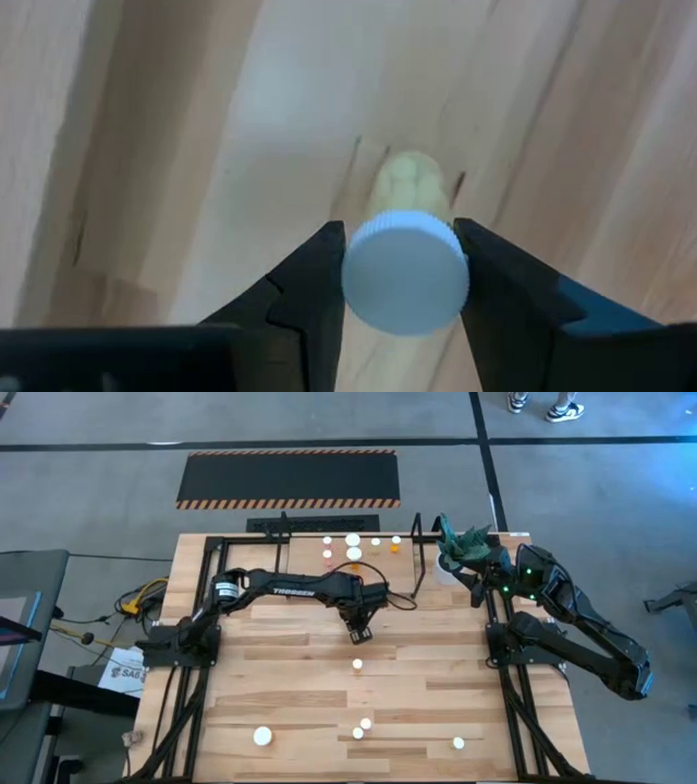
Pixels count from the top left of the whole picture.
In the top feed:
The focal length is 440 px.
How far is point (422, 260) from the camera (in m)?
0.086
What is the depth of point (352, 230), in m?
0.152
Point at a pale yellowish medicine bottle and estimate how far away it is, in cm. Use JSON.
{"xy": [404, 189], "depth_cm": 14.5}
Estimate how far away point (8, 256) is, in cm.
11.1
